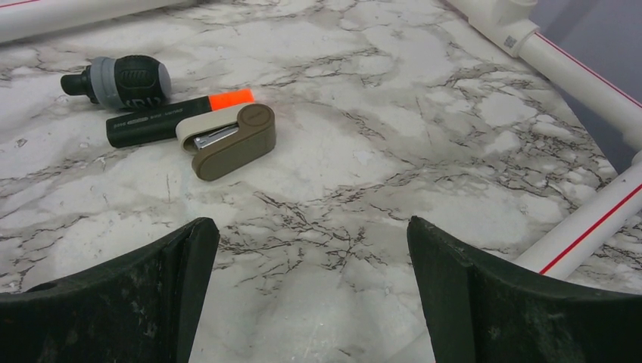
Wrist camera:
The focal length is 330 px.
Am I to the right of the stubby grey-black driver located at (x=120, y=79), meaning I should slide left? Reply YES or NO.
YES
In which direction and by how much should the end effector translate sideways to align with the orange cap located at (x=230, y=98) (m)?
Close to 0.063 m to the left.
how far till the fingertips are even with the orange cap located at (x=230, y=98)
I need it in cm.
Looks like 12.3 cm.
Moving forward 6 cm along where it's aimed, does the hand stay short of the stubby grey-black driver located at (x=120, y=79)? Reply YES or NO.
YES
